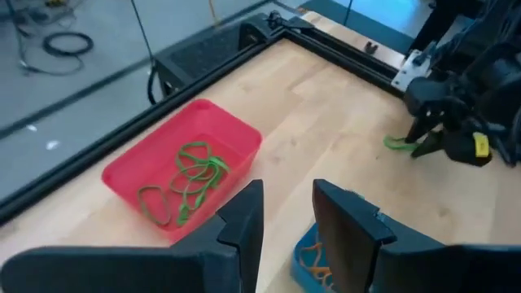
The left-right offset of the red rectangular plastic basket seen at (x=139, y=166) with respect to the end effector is 18.0 centimetres left.
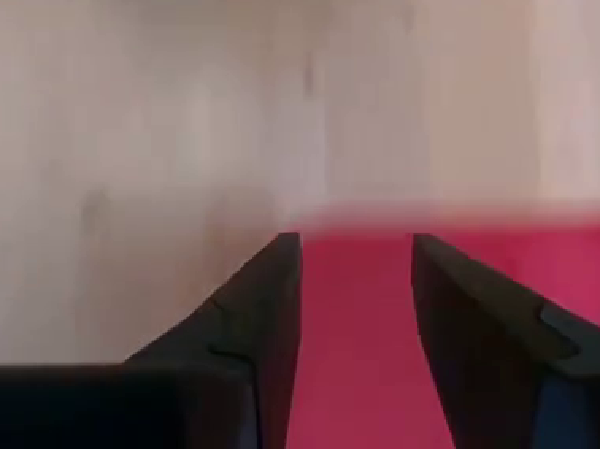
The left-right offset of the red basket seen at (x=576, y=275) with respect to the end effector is 9.1 centimetres right.
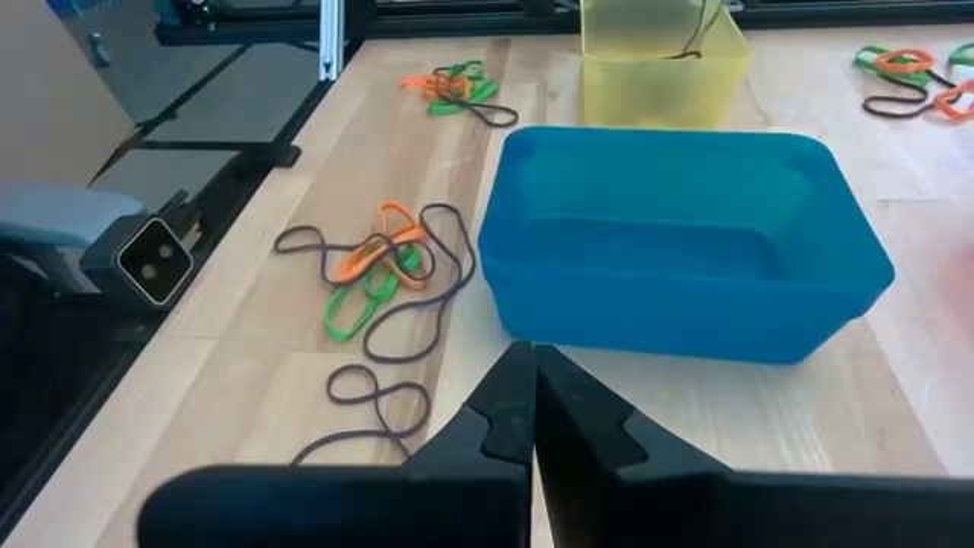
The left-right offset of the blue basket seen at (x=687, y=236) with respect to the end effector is 12.1 centimetres right.
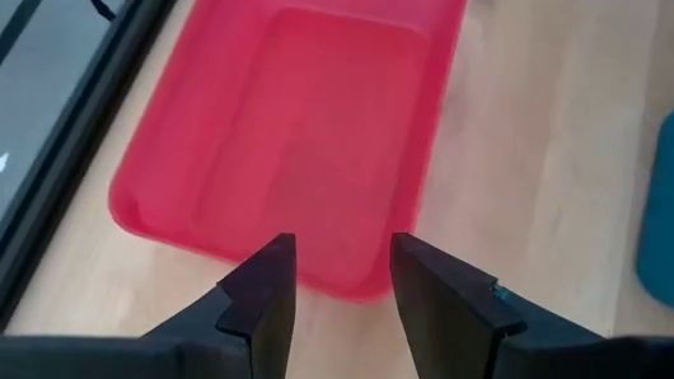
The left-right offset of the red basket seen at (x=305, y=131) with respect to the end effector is 1.2 centimetres left.
